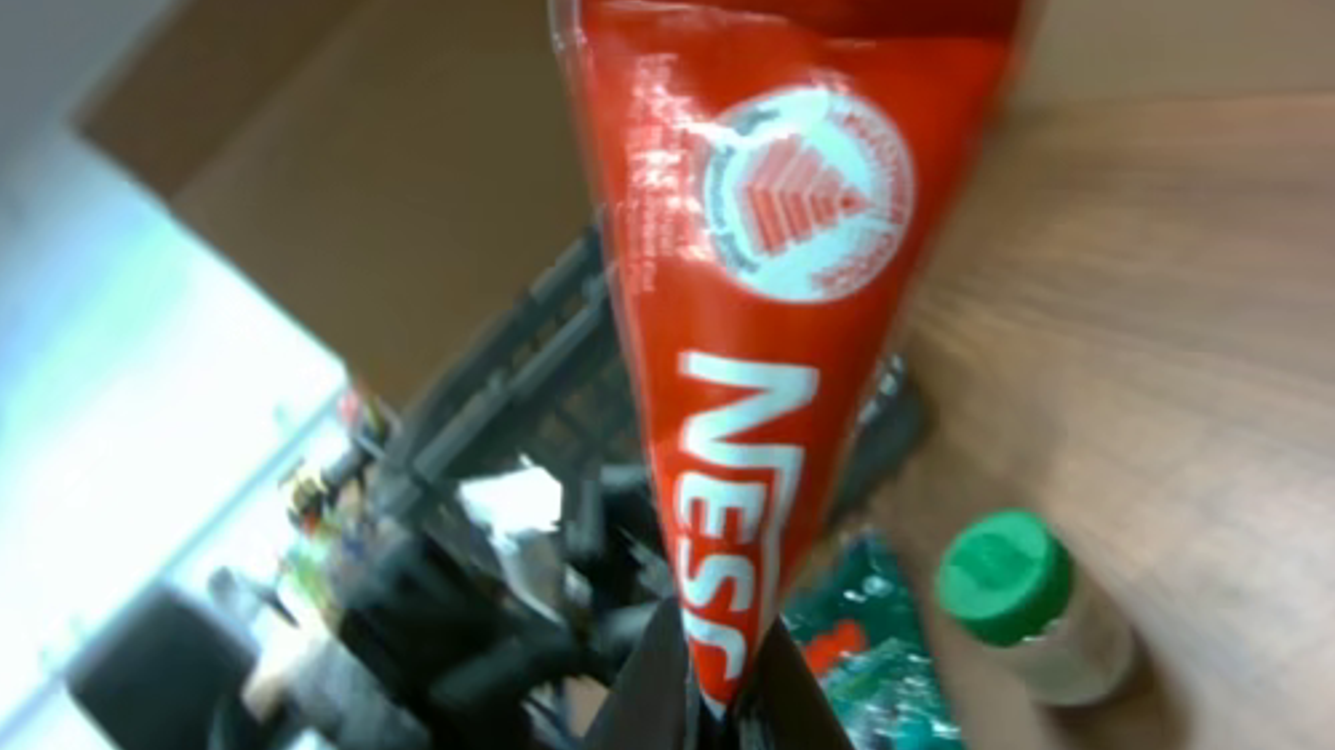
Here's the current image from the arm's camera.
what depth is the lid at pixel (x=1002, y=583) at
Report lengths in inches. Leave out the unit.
16.6
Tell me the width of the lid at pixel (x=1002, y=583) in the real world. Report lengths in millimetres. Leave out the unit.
61
